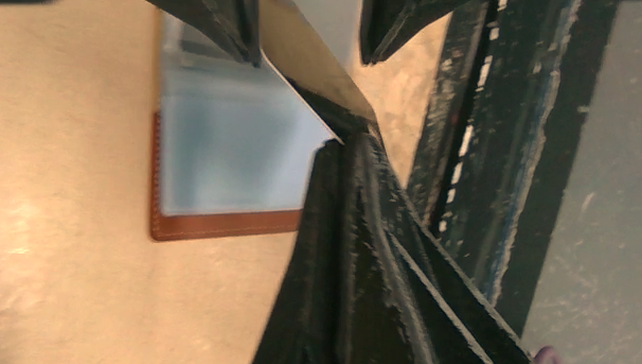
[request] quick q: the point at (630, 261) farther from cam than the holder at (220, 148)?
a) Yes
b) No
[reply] a
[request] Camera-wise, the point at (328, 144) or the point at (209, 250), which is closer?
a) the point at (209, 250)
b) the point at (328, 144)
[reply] b
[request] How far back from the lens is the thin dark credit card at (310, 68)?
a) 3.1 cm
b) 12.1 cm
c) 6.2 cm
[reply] b
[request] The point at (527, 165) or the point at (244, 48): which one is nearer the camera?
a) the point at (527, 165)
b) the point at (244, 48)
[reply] b
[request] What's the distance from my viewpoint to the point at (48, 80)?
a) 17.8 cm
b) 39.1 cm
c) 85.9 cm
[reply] a
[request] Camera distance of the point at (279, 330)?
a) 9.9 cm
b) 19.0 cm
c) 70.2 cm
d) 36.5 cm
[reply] a
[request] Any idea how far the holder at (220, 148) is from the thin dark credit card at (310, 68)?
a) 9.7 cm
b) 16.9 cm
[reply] a
